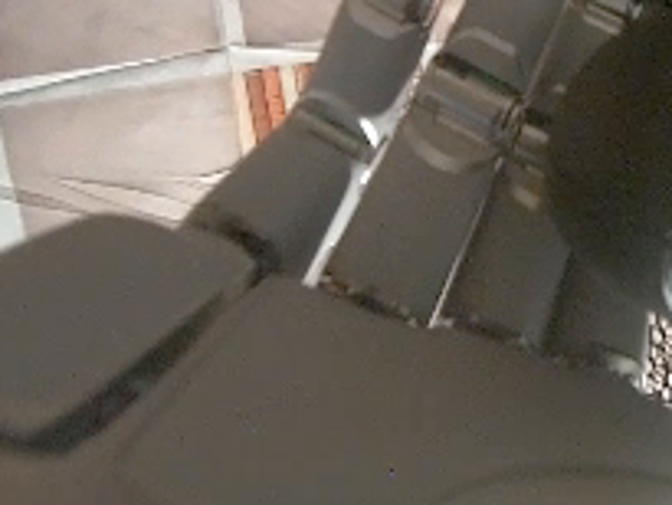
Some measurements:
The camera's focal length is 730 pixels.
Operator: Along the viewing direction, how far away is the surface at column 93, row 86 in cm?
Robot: 60.0 cm
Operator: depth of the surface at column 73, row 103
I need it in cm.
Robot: 59.6 cm
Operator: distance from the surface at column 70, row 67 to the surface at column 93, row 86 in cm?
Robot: 1.9 cm
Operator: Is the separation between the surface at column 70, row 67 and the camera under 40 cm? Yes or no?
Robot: no
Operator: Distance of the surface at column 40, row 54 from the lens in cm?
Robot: 58.3 cm
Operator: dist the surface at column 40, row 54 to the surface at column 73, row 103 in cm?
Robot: 3.6 cm
